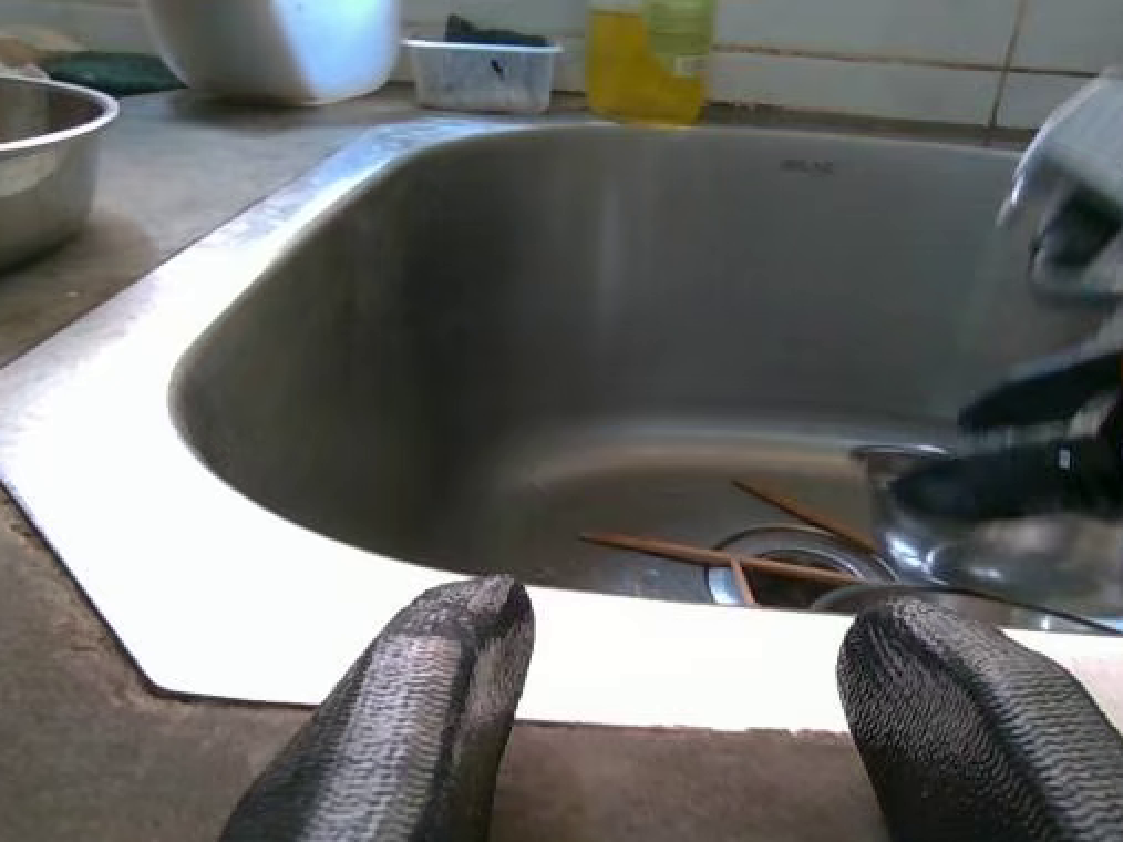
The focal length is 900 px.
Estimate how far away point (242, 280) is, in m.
0.242
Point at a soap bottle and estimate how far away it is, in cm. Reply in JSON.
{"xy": [647, 45], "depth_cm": 47.4}
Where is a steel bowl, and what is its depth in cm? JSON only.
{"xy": [3, 187], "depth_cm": 21.0}
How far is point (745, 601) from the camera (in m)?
0.470
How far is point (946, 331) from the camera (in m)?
0.544
